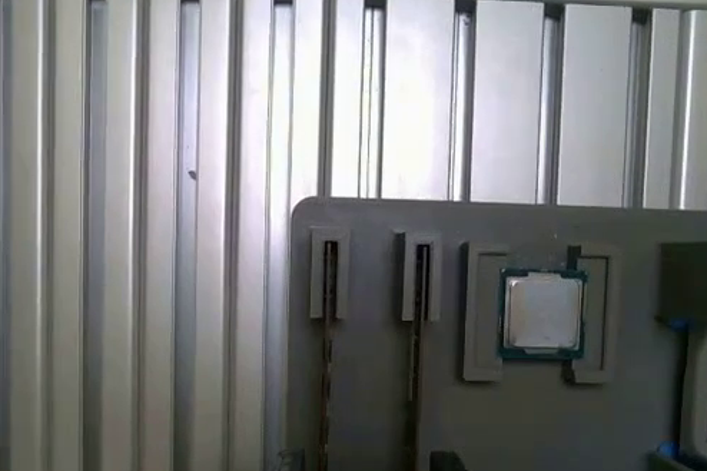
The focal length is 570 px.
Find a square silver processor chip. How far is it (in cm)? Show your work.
Pixel: (543, 301)
Opposite edges: (541, 353), (543, 273)
Size in pixels = sqrt((543 - 541)^2 + (353 - 273)^2) = 80 px
Real size: about 3.3 cm
Distance from the camera = focal length * real size / size in pixels = 570 * 3.3 / 80 = 23.5 cm
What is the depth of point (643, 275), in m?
0.242
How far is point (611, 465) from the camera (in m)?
0.247
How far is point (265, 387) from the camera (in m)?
0.249
